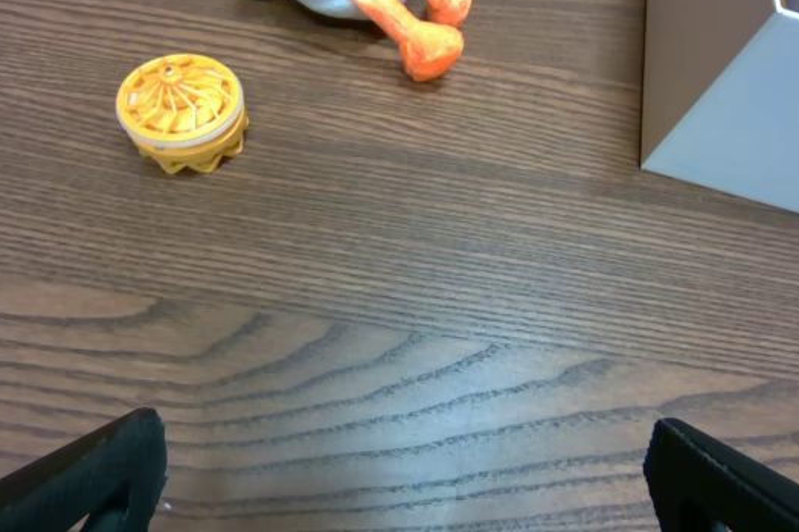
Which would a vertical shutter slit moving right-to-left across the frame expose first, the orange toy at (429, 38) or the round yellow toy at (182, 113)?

the orange toy

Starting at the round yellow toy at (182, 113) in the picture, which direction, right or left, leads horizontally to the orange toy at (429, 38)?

right

